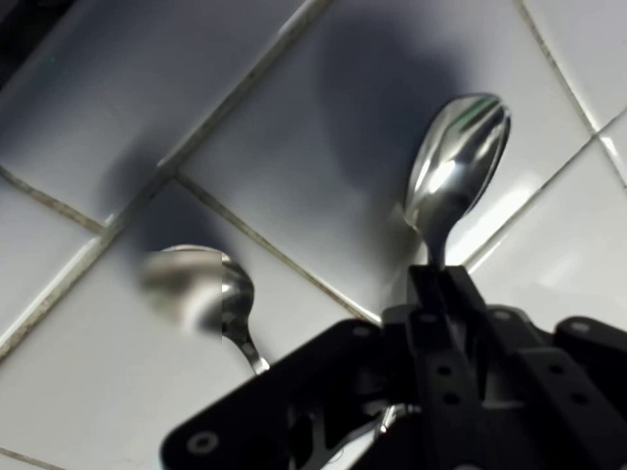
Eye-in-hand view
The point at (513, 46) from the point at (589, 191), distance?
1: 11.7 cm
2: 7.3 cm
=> 2
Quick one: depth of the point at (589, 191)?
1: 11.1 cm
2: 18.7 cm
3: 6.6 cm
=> 2
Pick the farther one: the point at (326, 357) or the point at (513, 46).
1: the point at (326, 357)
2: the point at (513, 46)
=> 2
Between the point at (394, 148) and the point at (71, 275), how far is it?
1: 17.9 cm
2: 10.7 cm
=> 2
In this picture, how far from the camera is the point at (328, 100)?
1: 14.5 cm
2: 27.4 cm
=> 1
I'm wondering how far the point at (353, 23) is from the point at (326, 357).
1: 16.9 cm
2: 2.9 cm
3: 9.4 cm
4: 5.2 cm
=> 3
